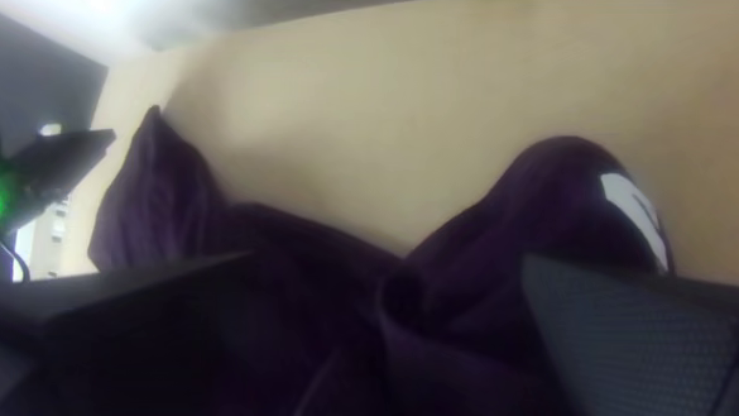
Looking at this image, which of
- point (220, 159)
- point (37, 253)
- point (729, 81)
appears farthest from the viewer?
point (37, 253)

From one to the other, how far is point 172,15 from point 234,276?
89.5 centimetres

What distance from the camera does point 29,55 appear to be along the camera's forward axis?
1089 mm

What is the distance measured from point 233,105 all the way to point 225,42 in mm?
81

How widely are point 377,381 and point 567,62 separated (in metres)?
0.19

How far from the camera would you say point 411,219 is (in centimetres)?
24.2

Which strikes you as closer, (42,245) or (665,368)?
(665,368)

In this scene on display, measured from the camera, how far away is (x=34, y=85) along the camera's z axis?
1136 mm

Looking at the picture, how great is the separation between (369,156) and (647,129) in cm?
16.1

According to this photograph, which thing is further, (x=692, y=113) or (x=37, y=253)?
(x=37, y=253)

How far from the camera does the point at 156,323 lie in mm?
69

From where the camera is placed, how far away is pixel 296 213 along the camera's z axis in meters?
0.29

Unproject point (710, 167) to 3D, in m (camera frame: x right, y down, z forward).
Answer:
(0.162, -0.014, 0.159)

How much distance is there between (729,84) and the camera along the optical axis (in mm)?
156

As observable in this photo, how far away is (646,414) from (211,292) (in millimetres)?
87

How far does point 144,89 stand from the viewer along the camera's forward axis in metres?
0.46

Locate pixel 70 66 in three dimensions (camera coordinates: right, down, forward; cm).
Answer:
(-108.7, -46.4, 122.5)

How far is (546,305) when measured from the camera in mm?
97

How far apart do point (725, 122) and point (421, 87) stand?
0.580 ft

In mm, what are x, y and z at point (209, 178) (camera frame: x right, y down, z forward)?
(-127, -21, 328)

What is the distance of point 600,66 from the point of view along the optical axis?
19.7 centimetres

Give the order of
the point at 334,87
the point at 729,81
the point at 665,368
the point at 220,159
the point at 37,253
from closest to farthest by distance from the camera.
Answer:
the point at 665,368 < the point at 729,81 < the point at 334,87 < the point at 220,159 < the point at 37,253

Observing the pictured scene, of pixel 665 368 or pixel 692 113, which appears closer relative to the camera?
pixel 665 368
